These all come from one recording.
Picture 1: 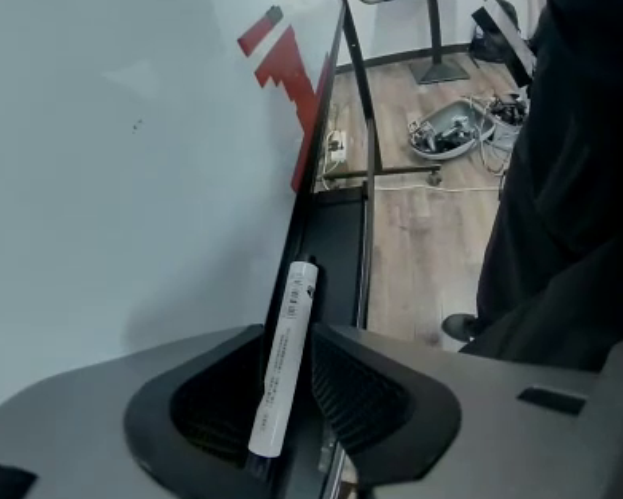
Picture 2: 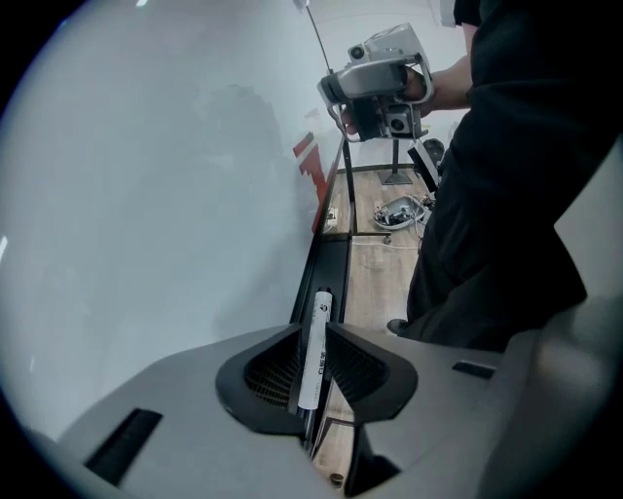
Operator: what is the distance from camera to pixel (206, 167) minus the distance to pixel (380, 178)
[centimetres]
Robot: -157.4
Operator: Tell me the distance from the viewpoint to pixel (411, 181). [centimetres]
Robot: 140.9
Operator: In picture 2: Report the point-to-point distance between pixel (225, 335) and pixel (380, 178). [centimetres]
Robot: 202.5
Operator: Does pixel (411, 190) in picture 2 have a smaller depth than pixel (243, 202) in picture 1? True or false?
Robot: false
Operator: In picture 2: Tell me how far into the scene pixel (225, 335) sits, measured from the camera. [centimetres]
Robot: 6.6
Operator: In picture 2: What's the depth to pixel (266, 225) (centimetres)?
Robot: 10.2
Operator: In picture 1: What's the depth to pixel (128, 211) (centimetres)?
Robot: 5.6
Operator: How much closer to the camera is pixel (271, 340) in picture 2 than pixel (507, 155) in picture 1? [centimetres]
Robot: 83.6
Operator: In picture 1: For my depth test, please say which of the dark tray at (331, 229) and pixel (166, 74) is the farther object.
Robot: dark tray at (331, 229)
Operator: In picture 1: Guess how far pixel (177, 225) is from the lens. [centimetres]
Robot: 7.3
